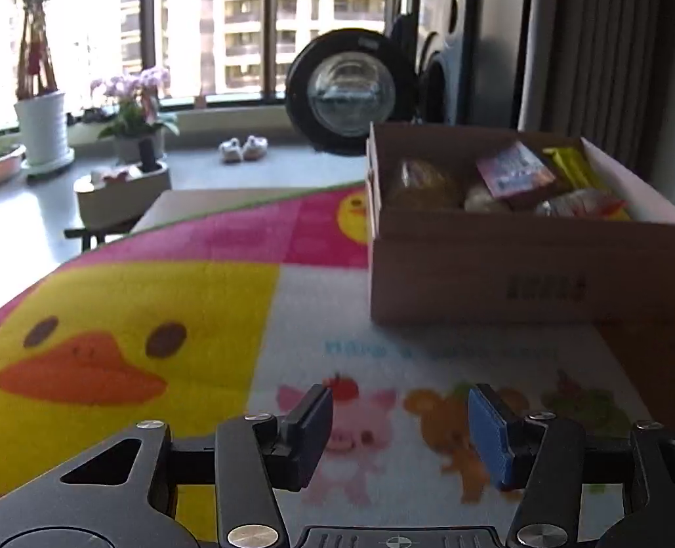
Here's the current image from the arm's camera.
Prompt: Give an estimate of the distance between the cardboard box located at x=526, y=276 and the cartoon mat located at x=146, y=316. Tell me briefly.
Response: Best guess: 21.3 centimeters.

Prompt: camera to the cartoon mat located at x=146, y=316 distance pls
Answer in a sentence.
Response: Its depth is about 26.8 centimeters.

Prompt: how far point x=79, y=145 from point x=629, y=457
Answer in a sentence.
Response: I'd say 285.9 centimeters.

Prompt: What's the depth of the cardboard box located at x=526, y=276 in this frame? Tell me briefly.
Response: 24.6 centimeters or so.

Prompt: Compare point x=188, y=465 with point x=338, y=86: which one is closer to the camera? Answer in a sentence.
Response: I'd say point x=188, y=465.

